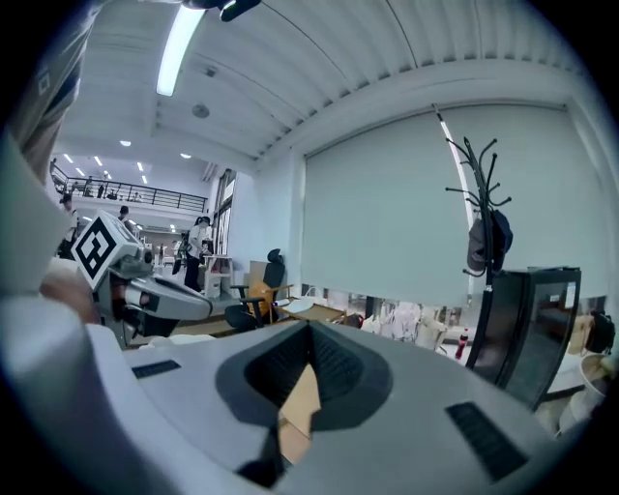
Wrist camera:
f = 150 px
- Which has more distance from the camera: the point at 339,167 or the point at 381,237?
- The point at 339,167 sits farther back.
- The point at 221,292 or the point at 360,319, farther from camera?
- The point at 221,292.
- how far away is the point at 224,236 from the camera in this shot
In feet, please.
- Roughly 15.3 feet from the viewpoint.
